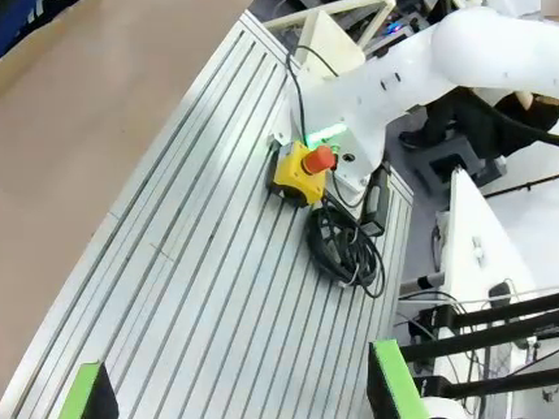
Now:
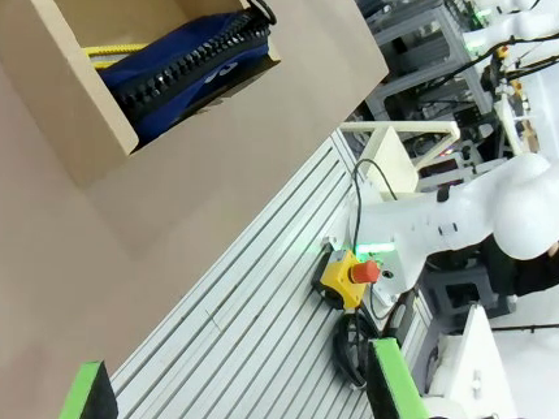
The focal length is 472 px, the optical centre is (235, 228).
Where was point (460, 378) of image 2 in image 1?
[458, 249]
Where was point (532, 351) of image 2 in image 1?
[533, 210]
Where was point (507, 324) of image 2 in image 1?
[501, 188]
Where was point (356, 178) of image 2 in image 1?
[291, 67]
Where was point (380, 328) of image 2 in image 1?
[356, 216]
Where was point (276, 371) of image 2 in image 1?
[250, 288]
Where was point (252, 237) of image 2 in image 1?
[185, 154]
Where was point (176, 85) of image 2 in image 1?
[1, 4]
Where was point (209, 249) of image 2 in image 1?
[114, 172]
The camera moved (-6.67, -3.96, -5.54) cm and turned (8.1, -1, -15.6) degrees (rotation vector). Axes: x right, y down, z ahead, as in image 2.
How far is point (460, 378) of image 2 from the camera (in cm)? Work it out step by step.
Match in image 1: (458, 249)
Lens distortion: too large to triangulate
Depth by eye ~ 95.5 cm
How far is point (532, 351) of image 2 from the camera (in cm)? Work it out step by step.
Match in image 1: (533, 210)
Lens distortion: too large to triangulate
Depth by eye ~ 234.3 cm
